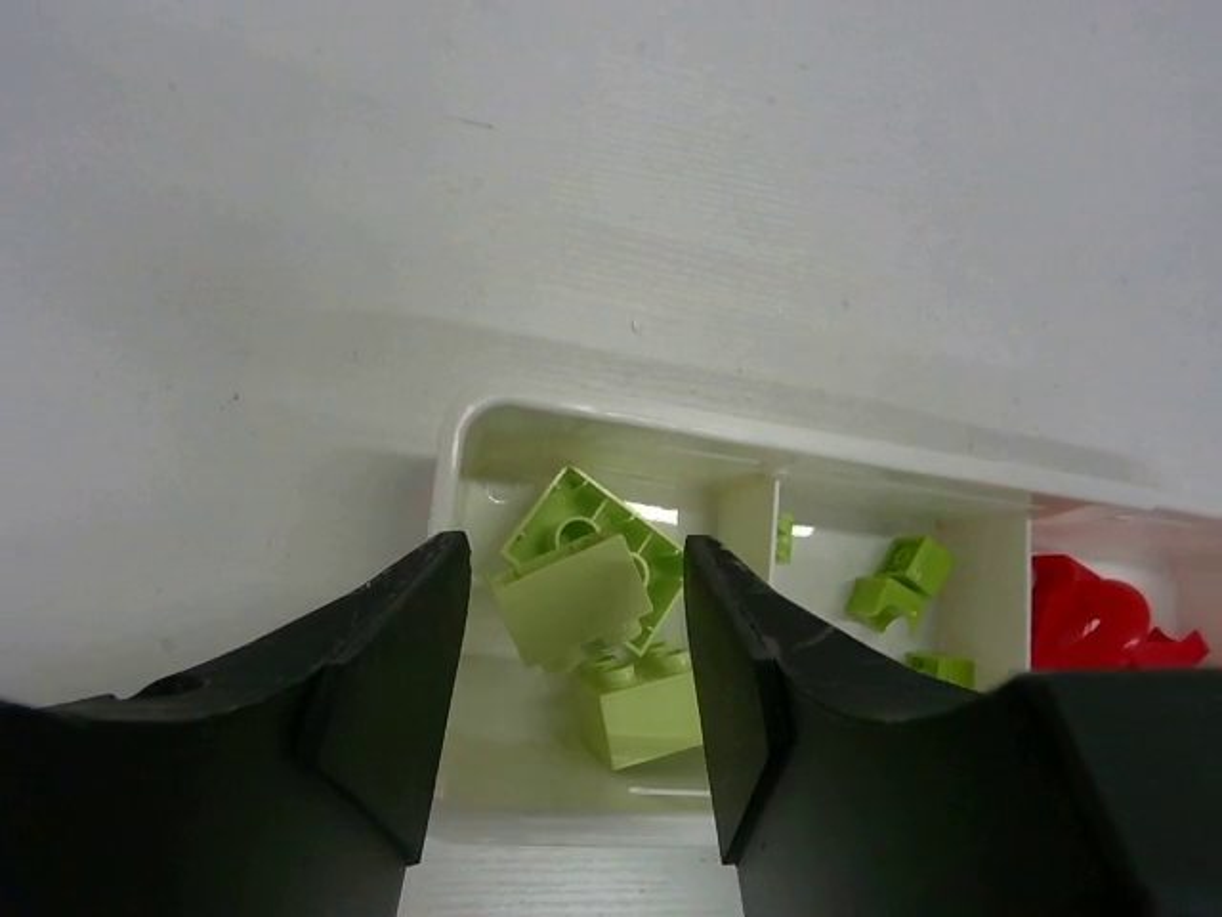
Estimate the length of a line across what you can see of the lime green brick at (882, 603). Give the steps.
Real span ~ 2.2 cm
Edge pixels: (853, 593), (921, 616)
Span in the image = sqrt((921 - 853)**2 + (616 - 593)**2) = 72 px
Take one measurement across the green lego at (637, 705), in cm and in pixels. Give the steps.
Real span ~ 2.5 cm
Edge pixels: (629, 661), (648, 759)
Span in the image = sqrt((648 - 629)**2 + (759 - 661)**2) = 100 px
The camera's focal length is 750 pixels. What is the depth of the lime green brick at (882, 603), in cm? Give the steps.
Distance from the camera = focal length * real span / span in the image = 750 * 2.2 / 72 = 22.9 cm
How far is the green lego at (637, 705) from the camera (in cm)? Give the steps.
Distance from the camera = focal length * real span / span in the image = 750 * 2.5 / 100 = 18.8 cm
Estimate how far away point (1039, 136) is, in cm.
30.6
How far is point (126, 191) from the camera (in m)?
0.21
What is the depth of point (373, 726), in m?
0.09
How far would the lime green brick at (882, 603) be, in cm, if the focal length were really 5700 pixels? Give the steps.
Distance from the camera = focal length * real span / span in the image = 5700 * 2.2 / 72 = 174.2 cm
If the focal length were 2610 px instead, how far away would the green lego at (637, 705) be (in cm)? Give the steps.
Distance from the camera = focal length * real span / span in the image = 2610 * 2.5 / 100 = 65.2 cm
